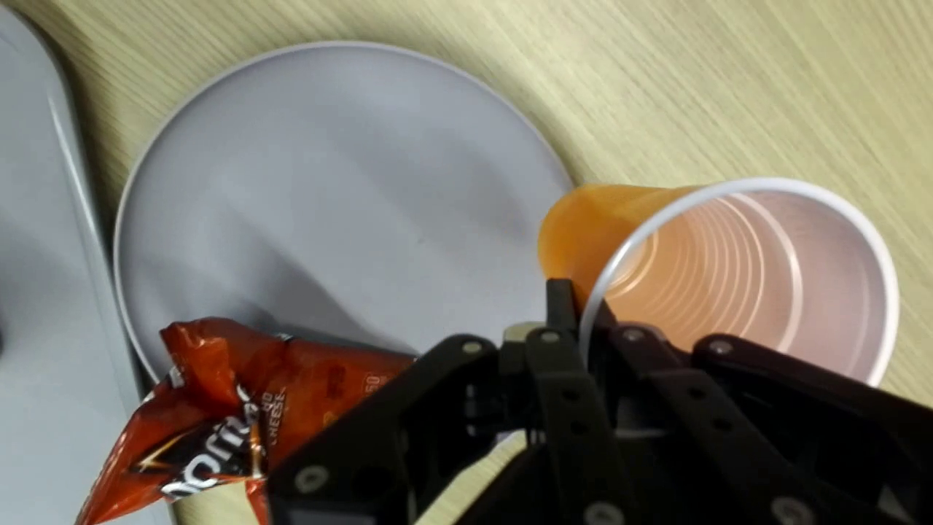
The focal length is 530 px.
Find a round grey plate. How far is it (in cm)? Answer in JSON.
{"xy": [345, 187], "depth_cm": 29.5}
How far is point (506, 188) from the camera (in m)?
0.298
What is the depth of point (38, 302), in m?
0.308
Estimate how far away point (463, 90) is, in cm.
27.4
